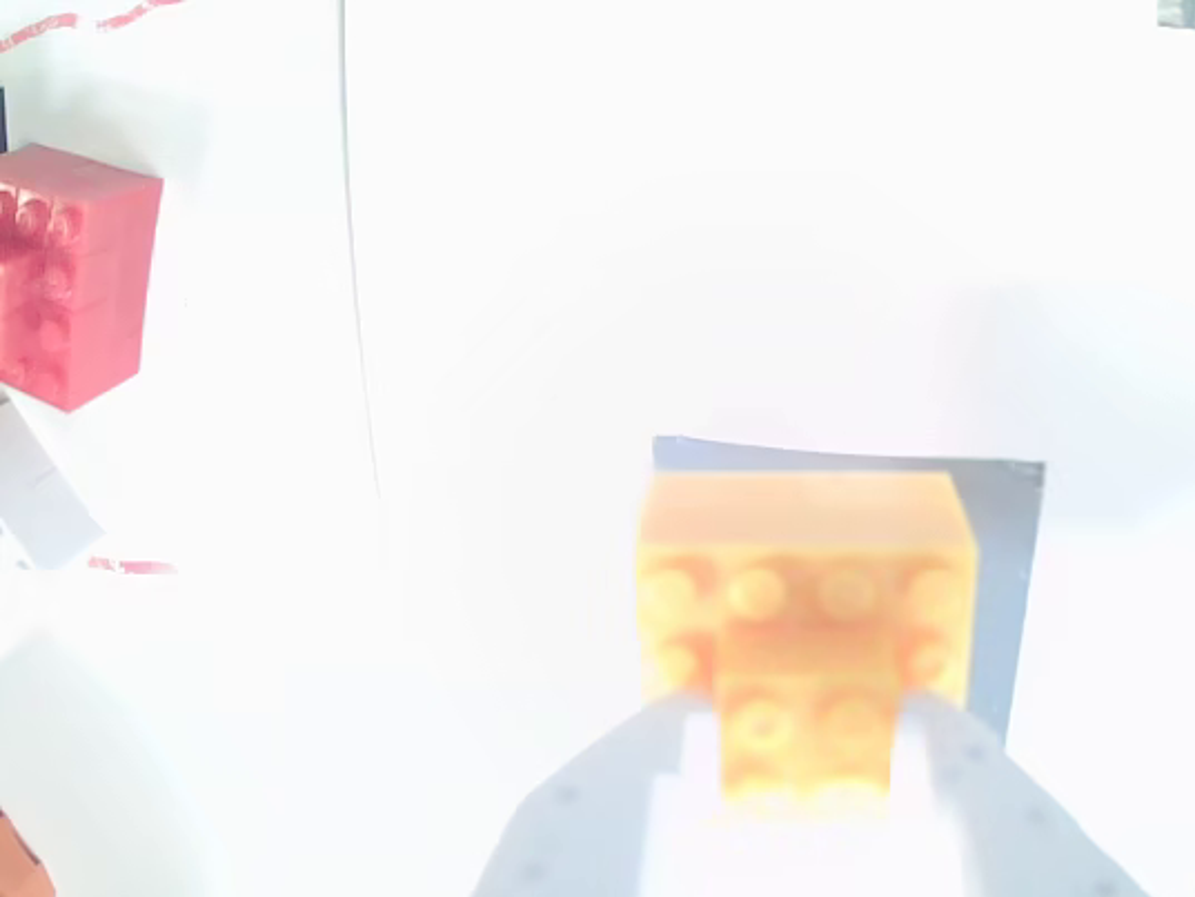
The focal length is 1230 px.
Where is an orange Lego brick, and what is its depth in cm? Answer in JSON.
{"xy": [804, 599], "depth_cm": 11.6}
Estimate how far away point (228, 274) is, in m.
0.159
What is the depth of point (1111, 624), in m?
0.162
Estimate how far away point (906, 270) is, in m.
0.148
